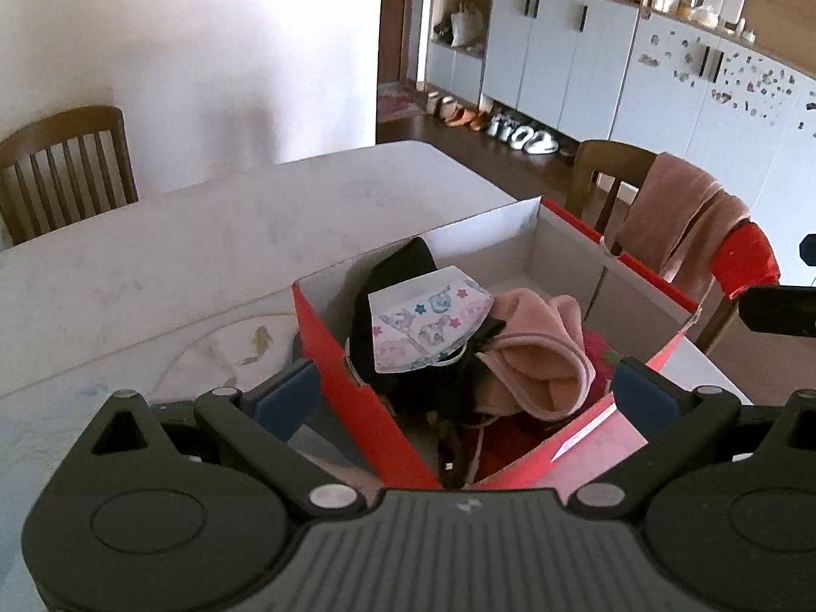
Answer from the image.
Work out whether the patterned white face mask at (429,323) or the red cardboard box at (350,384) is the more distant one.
the patterned white face mask

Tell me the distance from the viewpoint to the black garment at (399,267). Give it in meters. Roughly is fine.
0.38 m

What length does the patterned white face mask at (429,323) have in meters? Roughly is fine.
0.10 m

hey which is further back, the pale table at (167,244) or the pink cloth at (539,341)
the pale table

